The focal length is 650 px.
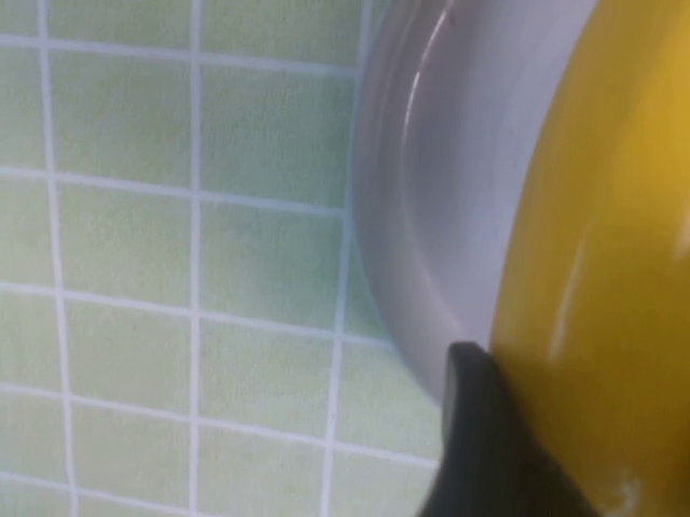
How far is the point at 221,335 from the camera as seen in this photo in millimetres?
210

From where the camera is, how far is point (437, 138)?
175 millimetres

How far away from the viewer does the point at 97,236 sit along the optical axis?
0.206 m

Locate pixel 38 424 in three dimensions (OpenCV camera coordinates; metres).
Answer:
(-0.106, 0.057, 0.234)

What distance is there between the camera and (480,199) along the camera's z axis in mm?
176

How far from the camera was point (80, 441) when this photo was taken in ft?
0.766

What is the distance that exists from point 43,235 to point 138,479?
9.3 centimetres

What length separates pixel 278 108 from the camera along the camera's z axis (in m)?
0.184

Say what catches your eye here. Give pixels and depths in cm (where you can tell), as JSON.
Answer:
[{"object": "held banana", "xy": [615, 248]}, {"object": "plate", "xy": [464, 162], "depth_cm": 17.5}]

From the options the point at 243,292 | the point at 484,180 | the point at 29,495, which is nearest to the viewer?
the point at 484,180

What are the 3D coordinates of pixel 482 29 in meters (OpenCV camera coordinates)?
(0.037, -0.060, 0.166)

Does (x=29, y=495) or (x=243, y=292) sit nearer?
(x=243, y=292)

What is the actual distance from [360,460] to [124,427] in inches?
3.28

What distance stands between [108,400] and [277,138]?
0.111 metres

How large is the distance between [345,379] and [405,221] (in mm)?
58

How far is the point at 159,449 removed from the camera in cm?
22.9

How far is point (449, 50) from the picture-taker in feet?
0.553

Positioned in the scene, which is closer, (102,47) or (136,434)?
(102,47)
